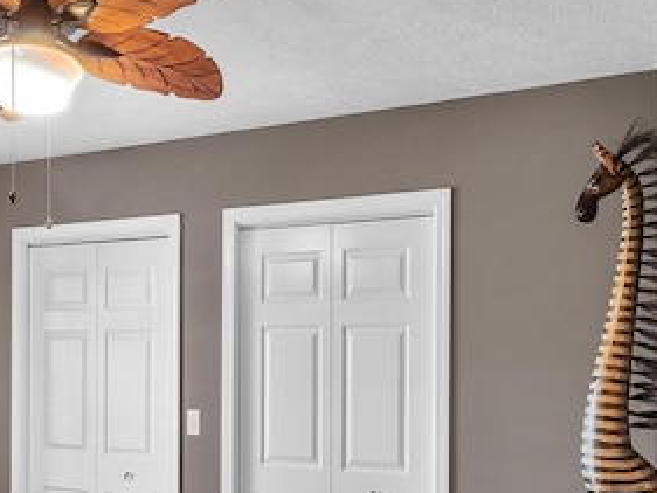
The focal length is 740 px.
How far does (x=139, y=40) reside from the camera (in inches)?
70.8

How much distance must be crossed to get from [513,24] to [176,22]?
3.38 feet

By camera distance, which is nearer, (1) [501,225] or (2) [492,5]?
(2) [492,5]

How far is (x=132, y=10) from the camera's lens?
1624mm

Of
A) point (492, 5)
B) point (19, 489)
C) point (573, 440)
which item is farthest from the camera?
point (19, 489)

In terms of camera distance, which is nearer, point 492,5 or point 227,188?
point 492,5

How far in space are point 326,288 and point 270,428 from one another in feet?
2.18

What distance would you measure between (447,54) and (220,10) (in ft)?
2.77

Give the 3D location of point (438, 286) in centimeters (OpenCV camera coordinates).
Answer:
(41, 17, 308)

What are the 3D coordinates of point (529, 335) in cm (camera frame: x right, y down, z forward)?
(74, 35, 299)

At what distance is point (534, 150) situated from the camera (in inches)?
121

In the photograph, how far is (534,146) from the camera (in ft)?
10.1

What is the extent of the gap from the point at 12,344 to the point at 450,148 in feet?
7.43

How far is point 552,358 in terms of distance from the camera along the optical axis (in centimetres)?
296

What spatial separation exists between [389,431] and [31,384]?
181cm

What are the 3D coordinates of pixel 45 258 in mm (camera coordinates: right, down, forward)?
(-1437, 52, 3581)

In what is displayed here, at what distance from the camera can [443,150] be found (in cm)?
316

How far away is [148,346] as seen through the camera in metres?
3.40

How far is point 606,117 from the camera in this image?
303 centimetres

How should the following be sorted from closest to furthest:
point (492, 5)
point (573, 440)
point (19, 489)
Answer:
1. point (492, 5)
2. point (573, 440)
3. point (19, 489)

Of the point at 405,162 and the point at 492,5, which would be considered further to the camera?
the point at 405,162

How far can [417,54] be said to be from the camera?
2700 millimetres

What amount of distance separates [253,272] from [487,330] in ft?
3.30
